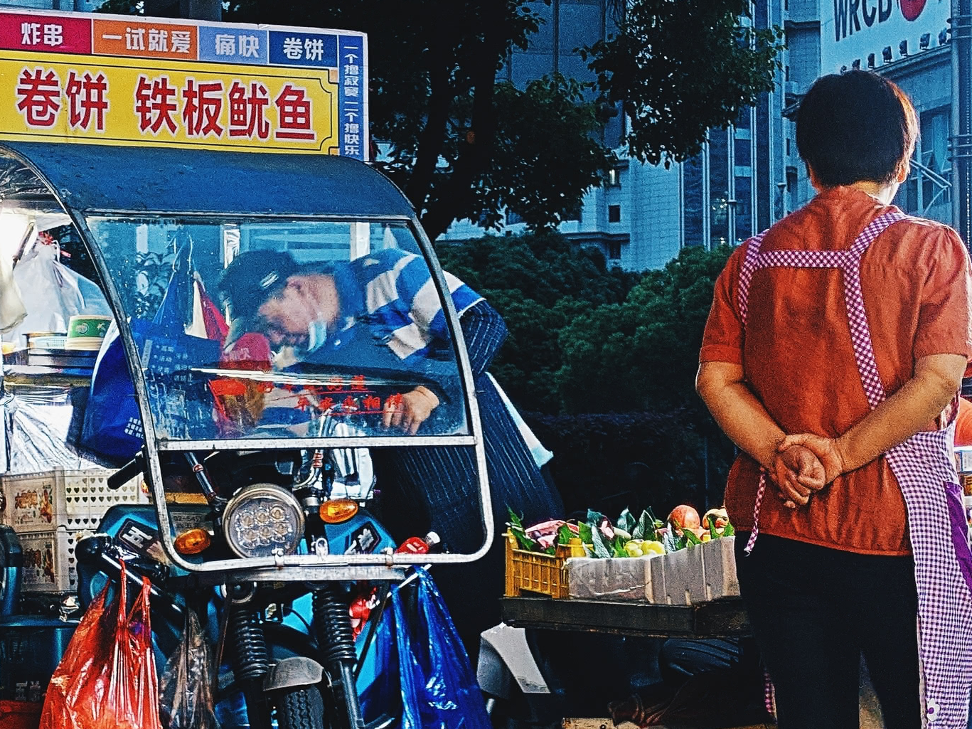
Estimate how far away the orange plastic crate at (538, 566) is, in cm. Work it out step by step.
Opposite edges: (505, 556), (572, 556)
True size: about 18.7 cm
Apparent size = 572 - 505 = 67 px
Focal length: about 2450 px
Distance = focal length * true size / apparent size = 2450 * 18.7 / 67 = 683.8 cm
